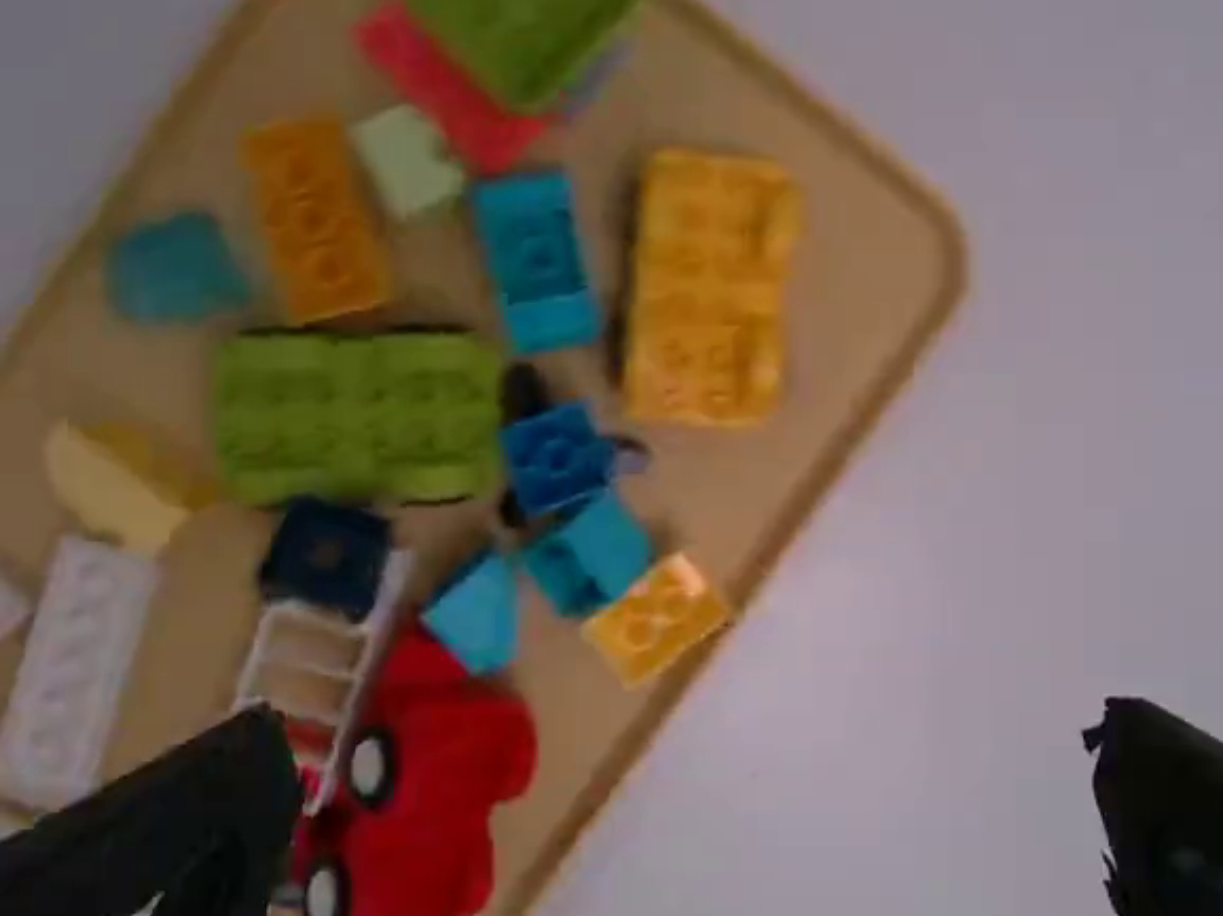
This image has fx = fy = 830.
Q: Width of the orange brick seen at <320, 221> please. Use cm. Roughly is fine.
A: ~4 cm
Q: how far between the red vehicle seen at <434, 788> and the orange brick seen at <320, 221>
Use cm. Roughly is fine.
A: ~19 cm
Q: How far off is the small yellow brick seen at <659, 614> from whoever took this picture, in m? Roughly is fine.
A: ~0.30 m
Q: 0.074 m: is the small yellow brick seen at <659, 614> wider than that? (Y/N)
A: N
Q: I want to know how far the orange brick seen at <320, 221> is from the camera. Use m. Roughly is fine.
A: ~0.28 m
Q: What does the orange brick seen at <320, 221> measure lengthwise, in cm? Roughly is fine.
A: ~6 cm
